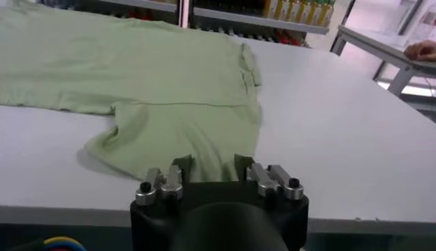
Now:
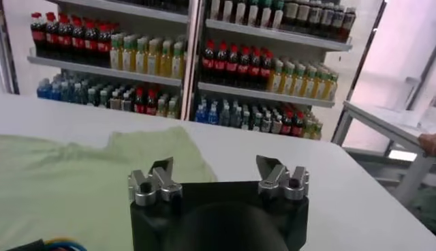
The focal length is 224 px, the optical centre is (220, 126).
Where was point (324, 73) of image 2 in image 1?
out of view
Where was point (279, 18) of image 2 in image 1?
out of view
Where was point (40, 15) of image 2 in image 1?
out of view
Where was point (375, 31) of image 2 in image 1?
out of view
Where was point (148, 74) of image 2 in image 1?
out of view
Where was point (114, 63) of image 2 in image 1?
out of view
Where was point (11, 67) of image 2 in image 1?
out of view
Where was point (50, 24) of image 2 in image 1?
out of view
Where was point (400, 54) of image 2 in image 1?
out of view
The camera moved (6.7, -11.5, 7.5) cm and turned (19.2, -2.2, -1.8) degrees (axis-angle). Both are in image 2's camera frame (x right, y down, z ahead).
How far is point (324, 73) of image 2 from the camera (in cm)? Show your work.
Same point in image 1: out of view, so can't triangulate
Depth: about 135.4 cm
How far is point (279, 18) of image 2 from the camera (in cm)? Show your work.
Same point in image 1: out of view, so can't triangulate
Depth: about 126.9 cm
